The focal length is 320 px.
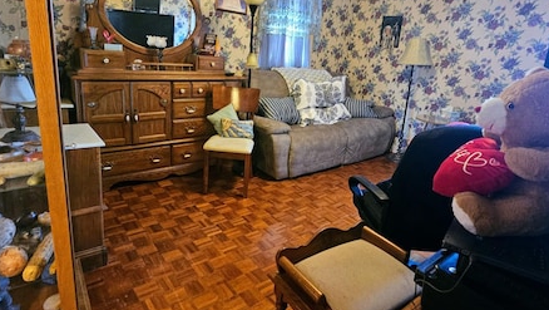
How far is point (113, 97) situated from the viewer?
242cm

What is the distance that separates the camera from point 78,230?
169 cm

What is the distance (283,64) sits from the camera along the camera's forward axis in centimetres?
383

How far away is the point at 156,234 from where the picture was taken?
2.13 metres

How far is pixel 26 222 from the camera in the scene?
1.15m

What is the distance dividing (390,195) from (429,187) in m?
0.19

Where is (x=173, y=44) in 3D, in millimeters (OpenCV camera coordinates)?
(-944, -1038, 2910)

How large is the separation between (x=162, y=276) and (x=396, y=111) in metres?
3.46

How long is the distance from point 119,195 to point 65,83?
3.34 feet

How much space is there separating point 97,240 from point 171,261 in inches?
16.3

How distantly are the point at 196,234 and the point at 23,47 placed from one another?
59.9 inches

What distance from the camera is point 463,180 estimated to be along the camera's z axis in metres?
0.69

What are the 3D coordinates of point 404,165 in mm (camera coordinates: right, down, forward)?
(549, 38, 1360)

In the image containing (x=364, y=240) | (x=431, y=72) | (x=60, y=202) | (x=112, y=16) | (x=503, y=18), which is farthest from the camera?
(x=431, y=72)

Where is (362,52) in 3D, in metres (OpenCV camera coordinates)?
(1.22, -1.44, 4.33)

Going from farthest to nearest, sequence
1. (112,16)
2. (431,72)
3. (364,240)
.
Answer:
(431,72)
(112,16)
(364,240)

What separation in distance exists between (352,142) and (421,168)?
2.21 metres

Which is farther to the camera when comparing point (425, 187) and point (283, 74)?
point (283, 74)

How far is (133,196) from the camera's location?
8.46ft

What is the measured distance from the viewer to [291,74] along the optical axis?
12.0 ft

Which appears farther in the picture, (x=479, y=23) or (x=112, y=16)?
(x=479, y=23)

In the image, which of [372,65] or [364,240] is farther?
[372,65]

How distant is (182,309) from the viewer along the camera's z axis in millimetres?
1587
